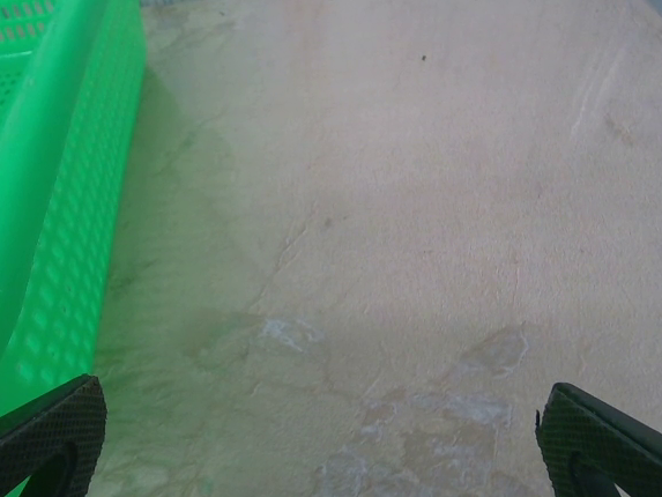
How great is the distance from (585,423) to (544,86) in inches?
9.12

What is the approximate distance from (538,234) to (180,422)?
0.524 ft

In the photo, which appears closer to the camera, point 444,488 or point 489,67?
point 444,488

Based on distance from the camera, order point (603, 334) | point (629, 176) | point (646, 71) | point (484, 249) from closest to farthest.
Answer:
point (603, 334) < point (484, 249) < point (629, 176) < point (646, 71)

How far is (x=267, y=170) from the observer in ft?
0.759

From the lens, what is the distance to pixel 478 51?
0.952 ft

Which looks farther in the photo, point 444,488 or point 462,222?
point 462,222

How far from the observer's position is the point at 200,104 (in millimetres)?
272

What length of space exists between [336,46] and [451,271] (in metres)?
0.195

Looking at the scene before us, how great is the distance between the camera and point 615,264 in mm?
183

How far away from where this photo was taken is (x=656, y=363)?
0.157 metres

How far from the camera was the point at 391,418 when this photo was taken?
0.151m

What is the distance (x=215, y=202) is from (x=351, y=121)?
0.089 meters

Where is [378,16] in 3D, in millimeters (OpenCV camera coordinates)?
(34, -169, 332)

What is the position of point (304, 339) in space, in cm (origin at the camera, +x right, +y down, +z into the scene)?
(-1.0, 3.4, 17.1)

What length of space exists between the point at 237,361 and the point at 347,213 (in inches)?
3.26

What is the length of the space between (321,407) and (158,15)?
343 mm

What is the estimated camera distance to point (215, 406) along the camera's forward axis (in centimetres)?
15.7

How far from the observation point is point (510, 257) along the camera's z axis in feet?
0.616

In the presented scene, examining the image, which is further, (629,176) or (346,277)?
(629,176)

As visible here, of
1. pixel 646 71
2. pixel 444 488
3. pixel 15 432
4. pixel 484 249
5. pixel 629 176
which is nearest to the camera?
pixel 15 432

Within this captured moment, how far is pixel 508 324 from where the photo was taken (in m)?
0.169

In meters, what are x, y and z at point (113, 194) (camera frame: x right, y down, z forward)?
(-0.101, -0.025, 0.209)
